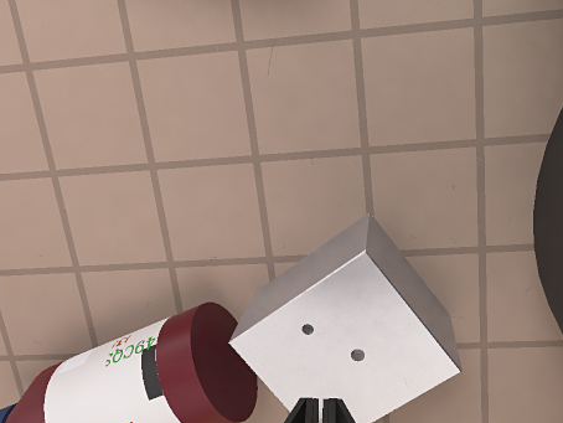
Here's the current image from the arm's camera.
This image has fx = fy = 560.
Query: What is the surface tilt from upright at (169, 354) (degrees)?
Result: 42
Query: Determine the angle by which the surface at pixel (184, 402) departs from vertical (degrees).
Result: 87
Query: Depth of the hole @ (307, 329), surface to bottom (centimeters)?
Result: 0.5
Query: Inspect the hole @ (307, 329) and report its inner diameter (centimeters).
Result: 0.4
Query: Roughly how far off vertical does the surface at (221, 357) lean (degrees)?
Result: 0
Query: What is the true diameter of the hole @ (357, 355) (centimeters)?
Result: 0.5
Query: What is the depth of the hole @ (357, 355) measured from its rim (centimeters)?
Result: 0.5
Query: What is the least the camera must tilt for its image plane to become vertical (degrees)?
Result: 69
